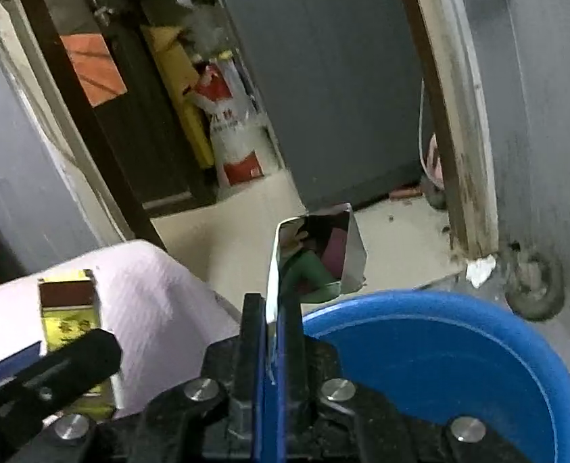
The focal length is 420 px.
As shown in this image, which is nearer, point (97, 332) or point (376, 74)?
point (97, 332)

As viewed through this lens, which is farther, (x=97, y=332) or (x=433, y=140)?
(x=433, y=140)

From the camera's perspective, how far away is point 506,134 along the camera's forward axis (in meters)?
0.69

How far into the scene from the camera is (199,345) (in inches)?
13.34

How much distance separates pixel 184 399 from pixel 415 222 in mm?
1059

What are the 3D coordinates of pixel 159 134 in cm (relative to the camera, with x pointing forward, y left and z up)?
(144.2, 45.9, 35.1)

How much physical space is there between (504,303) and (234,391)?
0.80 metres

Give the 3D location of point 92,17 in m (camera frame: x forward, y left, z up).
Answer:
(1.205, 0.673, 0.746)

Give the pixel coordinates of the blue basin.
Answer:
(500, 349)

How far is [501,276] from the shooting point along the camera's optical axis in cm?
78.1

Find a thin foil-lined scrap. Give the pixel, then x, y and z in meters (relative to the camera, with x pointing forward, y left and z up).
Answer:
(321, 258), at (0.130, -0.011, -0.008)

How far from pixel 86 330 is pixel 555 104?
701mm

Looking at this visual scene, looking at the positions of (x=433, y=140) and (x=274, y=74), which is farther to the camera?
(x=433, y=140)

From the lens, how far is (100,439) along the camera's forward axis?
0.07 meters

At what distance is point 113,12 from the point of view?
3.952ft

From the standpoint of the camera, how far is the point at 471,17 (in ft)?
1.88

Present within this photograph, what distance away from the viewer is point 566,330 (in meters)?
0.63

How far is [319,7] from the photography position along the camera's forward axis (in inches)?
34.95

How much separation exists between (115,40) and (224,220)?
756mm
